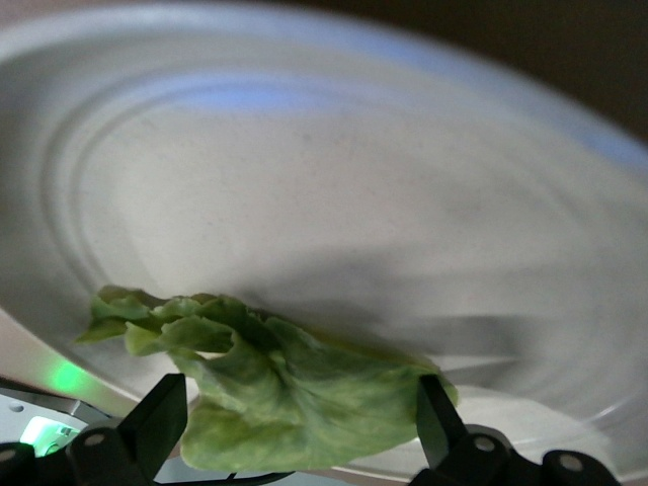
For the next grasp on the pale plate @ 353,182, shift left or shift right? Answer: right
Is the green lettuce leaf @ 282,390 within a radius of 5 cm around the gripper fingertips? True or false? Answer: true
